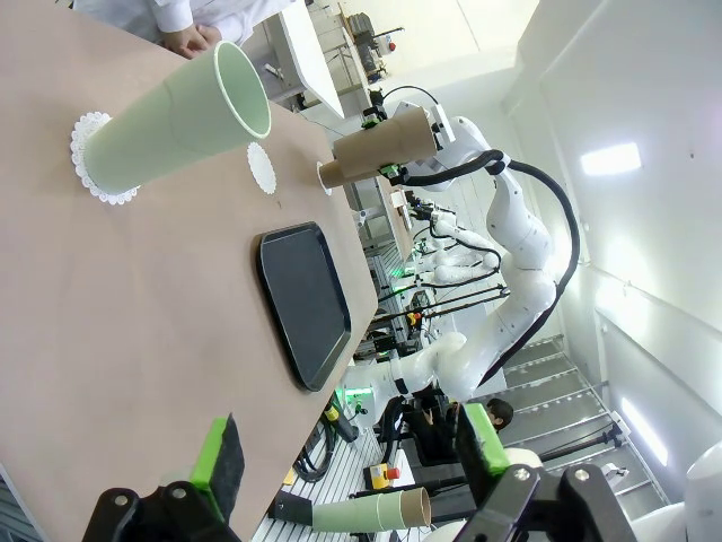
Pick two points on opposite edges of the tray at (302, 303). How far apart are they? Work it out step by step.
Physical size ≈ 28.2 cm
Edges: (282, 230), (330, 373)
Size in pixels = √((330 - 282)² + (373 - 230)²) = 151 px
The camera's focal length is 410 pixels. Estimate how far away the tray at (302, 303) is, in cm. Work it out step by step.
Depth = focal length · physical size / size in pixels = 410 · 28.2 / 151 = 76.6 cm
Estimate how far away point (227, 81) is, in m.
0.30
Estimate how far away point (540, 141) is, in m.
4.09
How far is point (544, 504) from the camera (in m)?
0.09
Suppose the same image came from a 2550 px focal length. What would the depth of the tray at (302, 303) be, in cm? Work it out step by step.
Depth = focal length · physical size / size in pixels = 2550 · 28.2 / 151 = 476.2 cm
